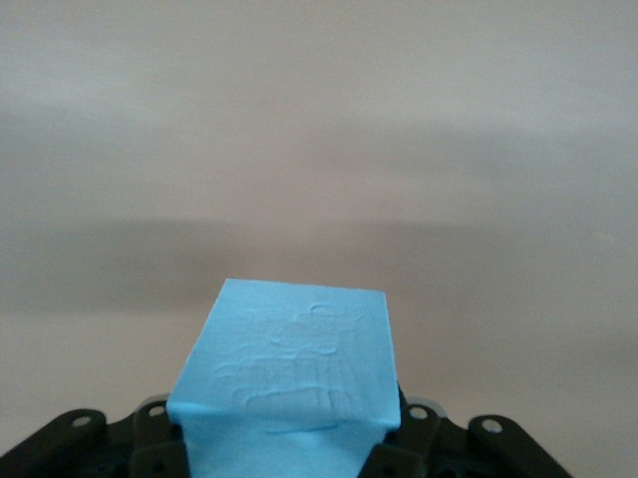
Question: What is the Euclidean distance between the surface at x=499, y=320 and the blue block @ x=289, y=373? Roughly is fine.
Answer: roughly 11 inches

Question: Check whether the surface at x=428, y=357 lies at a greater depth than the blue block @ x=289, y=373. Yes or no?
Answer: yes

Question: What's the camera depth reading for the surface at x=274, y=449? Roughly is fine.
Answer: roughly 4 inches

